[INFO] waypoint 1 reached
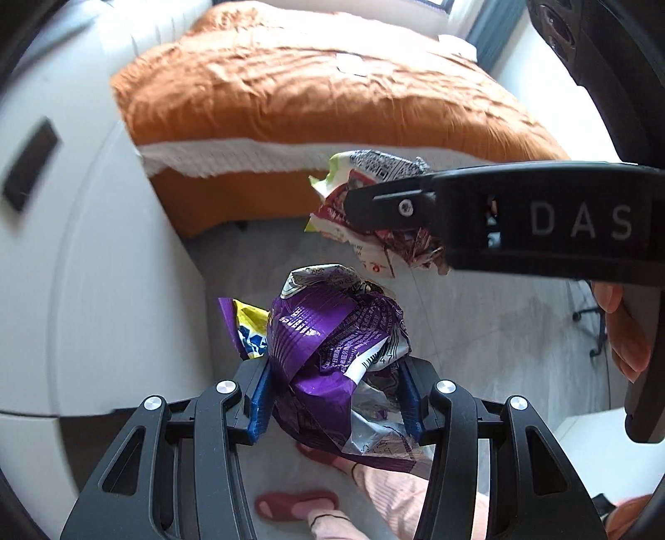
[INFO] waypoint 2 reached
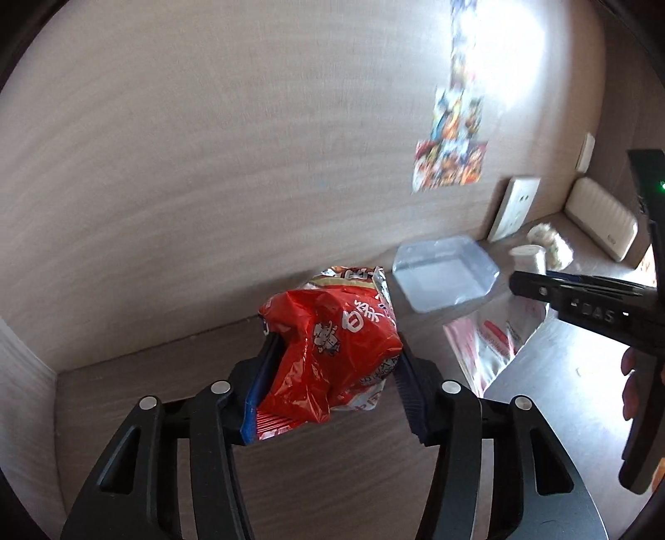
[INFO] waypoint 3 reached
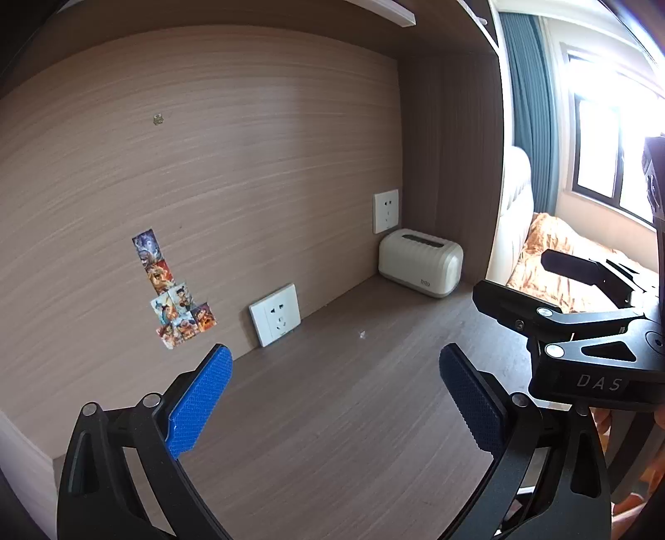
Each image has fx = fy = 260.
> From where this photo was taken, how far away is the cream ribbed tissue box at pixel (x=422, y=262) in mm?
470
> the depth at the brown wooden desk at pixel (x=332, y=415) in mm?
291
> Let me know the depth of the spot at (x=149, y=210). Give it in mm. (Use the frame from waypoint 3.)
224
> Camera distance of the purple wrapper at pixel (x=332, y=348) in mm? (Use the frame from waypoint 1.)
87
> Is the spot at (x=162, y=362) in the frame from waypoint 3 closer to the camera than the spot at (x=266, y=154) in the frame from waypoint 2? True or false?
false
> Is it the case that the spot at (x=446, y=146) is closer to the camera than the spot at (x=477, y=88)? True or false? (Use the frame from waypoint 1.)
true
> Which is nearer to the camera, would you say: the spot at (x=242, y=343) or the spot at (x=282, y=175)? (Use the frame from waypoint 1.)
spot at (x=242, y=343)
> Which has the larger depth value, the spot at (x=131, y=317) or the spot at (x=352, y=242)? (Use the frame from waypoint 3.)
spot at (x=352, y=242)
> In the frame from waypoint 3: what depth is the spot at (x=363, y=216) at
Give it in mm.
484
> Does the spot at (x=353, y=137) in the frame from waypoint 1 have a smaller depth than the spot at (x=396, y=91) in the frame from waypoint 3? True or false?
false
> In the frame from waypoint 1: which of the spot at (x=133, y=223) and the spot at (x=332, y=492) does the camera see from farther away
spot at (x=332, y=492)
